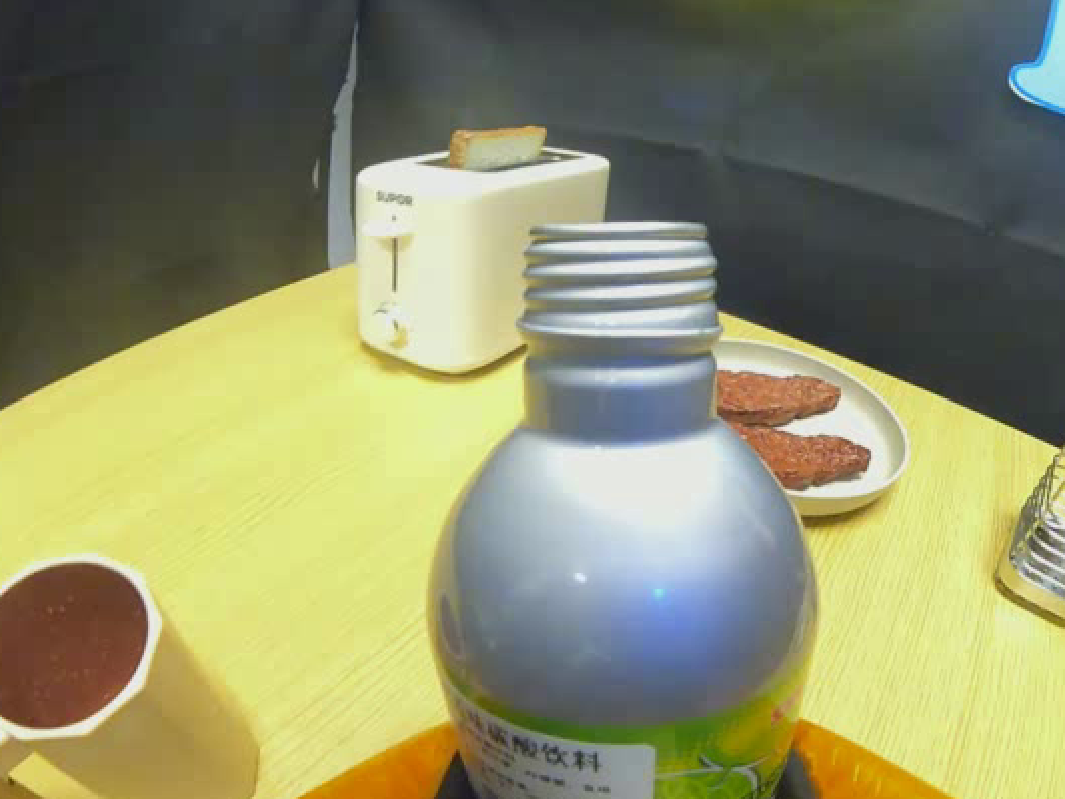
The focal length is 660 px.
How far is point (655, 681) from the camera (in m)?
0.08
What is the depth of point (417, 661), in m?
0.28
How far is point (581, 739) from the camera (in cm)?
8.5
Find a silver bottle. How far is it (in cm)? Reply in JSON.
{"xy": [625, 587], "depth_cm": 8.1}
